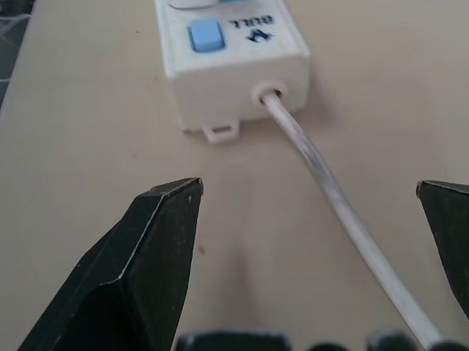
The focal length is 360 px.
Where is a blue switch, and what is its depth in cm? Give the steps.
Pixel: (203, 34)
Opposite edges: (190, 39), (221, 31)
Size in the image = √((221 − 190)² + (39 − 31)²) = 32 px
Actual size ≈ 1.3 cm
Depth = focal length × actual size ÷ size in the image = 360 × 1.3 ÷ 32 = 14.6 cm
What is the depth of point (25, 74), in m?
0.176
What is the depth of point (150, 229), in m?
0.067
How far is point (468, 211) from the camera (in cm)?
7.7
